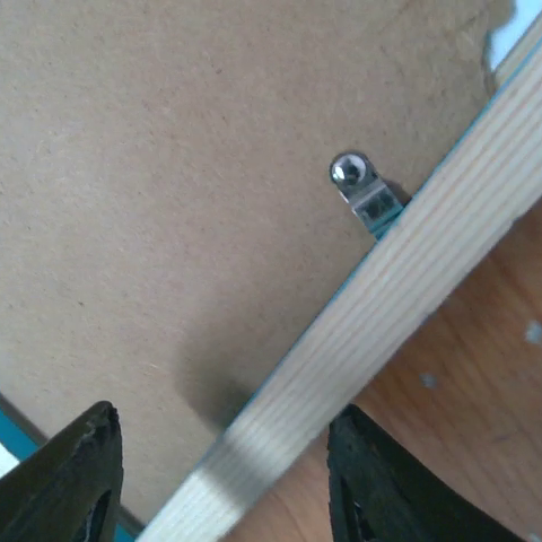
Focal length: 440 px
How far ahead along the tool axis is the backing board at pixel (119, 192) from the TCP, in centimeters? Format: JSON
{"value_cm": 4.4}
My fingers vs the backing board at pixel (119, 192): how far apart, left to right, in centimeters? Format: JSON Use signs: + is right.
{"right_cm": -2.9}
